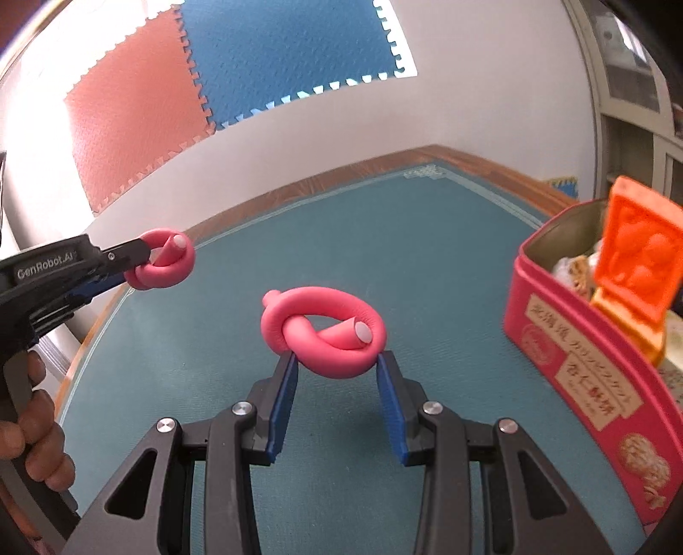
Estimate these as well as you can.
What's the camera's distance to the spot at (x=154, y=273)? 5.6 inches
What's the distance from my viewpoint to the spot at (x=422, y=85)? 20.4 inches
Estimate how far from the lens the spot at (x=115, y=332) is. 14.5 inches
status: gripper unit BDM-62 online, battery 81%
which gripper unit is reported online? BDM-62
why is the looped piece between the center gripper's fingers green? It isn't green, it's pink.
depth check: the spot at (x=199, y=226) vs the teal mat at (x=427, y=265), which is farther the spot at (x=199, y=226)
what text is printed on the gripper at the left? GenRobot.AI
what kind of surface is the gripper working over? It's a dark green-blue tabletop with a brown wooden edge.
